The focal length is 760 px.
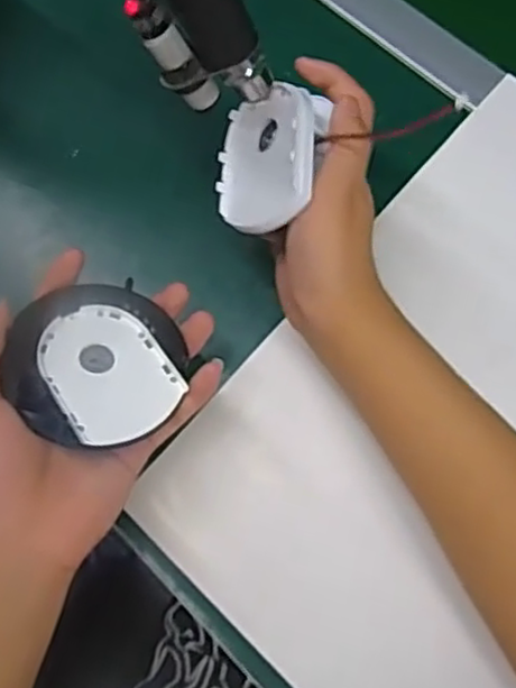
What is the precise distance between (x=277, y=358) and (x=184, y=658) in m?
0.233

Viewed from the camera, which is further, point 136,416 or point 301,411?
point 301,411

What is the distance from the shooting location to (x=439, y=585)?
1.471 feet

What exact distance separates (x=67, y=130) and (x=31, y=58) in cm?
6.2

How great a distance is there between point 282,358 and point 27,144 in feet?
0.754

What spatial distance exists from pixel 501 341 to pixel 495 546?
0.149m

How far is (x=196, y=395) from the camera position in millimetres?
404

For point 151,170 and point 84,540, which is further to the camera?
point 151,170

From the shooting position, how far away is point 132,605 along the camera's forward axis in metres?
0.574

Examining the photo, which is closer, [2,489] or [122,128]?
[2,489]

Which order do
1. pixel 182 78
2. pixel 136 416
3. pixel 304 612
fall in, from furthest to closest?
pixel 304 612
pixel 136 416
pixel 182 78

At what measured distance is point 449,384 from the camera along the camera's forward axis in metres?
0.374

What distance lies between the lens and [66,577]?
1.246 ft

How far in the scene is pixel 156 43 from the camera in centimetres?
33.8

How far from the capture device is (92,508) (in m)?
0.382

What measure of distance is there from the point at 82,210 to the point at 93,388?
0.530ft

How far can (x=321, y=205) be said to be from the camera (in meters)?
0.367

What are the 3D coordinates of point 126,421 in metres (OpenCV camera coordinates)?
(-0.066, 0.036, 0.390)

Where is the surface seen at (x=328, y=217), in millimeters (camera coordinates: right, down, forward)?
(34, -63, 367)

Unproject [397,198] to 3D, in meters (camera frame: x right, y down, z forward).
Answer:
(0.092, -0.096, 0.490)

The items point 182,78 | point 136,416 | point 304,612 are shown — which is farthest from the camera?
point 304,612

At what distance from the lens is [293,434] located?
18.61 inches

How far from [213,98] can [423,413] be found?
185mm
